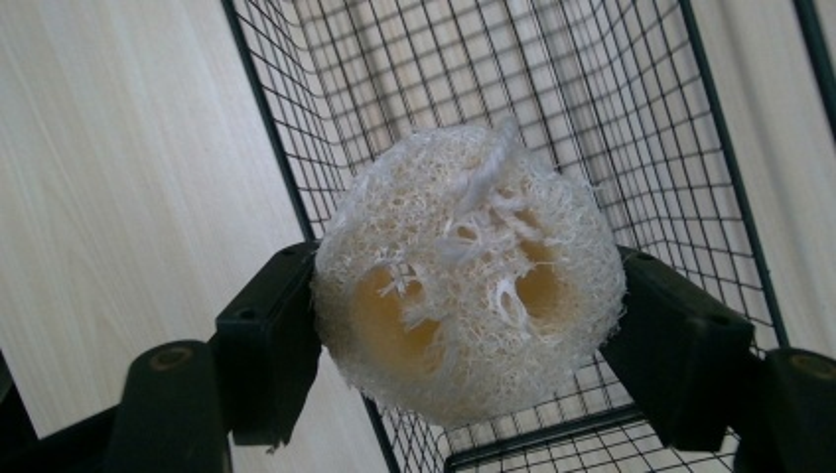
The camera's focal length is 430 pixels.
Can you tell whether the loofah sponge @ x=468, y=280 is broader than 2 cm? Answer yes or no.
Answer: Yes.
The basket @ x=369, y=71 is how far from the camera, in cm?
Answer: ~22.5 cm.
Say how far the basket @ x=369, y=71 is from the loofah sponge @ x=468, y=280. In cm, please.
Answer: ~18.5 cm.
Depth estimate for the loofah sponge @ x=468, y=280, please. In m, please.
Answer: ~0.069 m.
